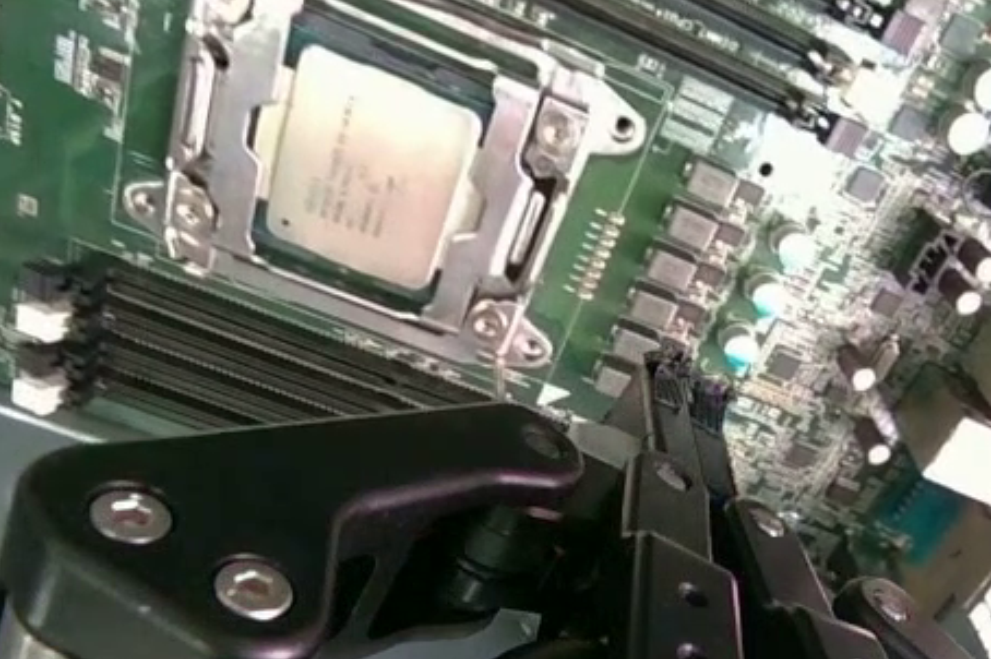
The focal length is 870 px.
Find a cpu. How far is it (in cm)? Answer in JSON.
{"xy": [369, 162], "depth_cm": 18.1}
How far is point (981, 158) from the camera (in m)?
0.184
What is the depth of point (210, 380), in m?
0.213
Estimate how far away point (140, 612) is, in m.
0.065
